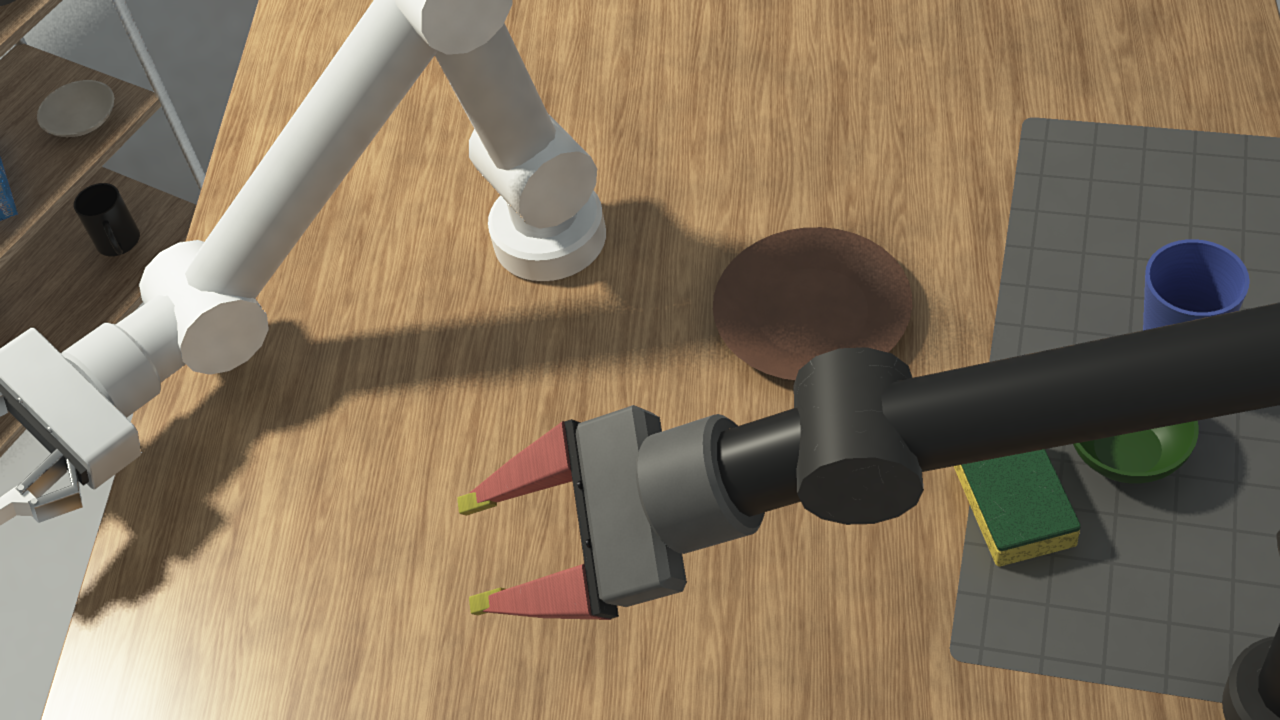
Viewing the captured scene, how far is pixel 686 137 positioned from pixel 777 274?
7.41 inches

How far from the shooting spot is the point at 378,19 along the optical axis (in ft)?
3.884

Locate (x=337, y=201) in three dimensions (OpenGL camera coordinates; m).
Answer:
(-0.272, 0.143, -1.500)

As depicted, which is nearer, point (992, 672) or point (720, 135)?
point (992, 672)

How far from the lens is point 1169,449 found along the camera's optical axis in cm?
123.5

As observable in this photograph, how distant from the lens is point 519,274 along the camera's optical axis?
55.60 inches

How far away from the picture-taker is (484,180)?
1.495 m

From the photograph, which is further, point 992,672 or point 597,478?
point 992,672

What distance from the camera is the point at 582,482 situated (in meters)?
0.935

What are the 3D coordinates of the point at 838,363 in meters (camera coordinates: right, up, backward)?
(0.102, -0.002, -0.858)

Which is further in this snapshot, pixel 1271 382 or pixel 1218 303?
pixel 1218 303

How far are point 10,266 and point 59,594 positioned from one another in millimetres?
671

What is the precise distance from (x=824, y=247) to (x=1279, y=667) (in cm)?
51.3

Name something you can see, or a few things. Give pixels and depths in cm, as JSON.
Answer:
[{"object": "plate", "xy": [810, 299], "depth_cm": 136.5}]

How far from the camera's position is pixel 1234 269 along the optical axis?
1211mm

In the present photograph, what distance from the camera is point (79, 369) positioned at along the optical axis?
1265 mm

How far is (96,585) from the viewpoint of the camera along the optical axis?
1278 mm

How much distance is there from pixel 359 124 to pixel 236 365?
24.8 cm
